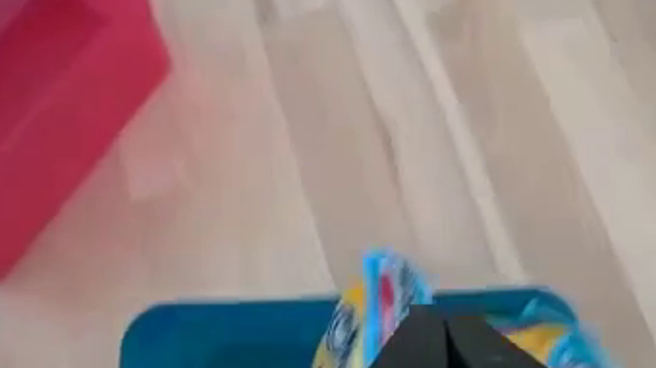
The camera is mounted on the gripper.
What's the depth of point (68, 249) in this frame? Its depth is about 35.3 cm.
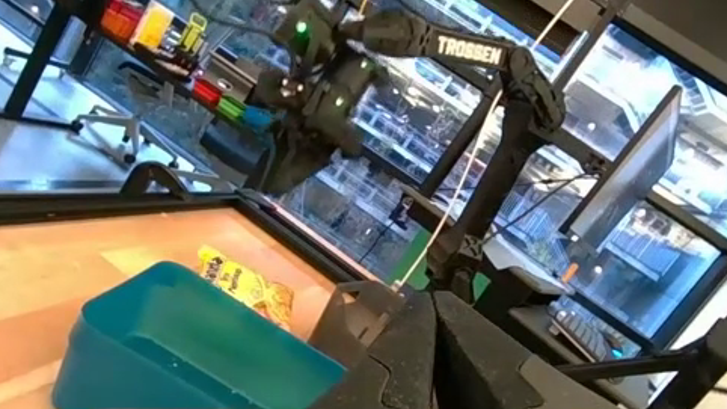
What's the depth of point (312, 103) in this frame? Its depth is about 56.1 cm.
